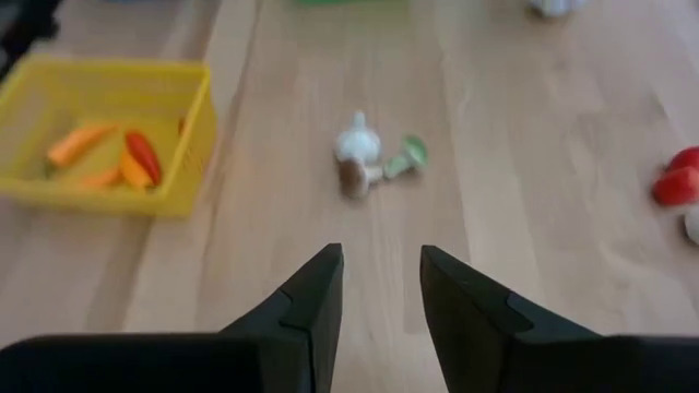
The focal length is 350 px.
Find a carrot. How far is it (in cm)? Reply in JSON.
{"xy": [85, 135], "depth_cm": 29.4}
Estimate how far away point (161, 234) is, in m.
0.26
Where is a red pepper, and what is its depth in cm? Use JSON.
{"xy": [139, 146], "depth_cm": 28.3}
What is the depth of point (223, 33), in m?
0.37
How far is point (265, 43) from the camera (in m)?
0.36
